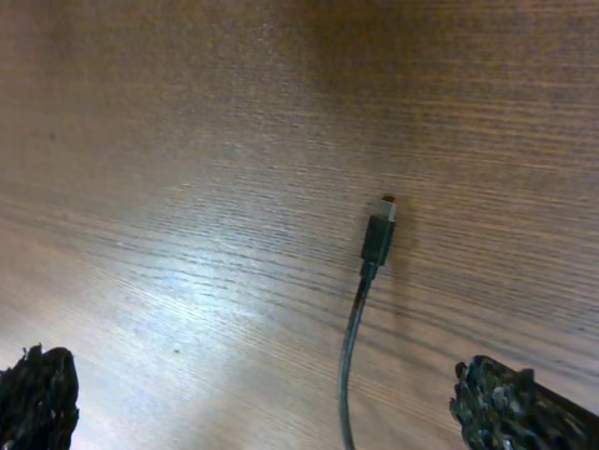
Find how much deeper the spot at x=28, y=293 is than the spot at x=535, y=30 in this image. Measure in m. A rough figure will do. 0.22
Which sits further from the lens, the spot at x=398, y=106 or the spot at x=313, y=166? spot at x=313, y=166
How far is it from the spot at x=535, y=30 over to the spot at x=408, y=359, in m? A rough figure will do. 0.13
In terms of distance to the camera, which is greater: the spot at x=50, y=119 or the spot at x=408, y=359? spot at x=50, y=119
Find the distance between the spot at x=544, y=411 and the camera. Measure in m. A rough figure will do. 0.07
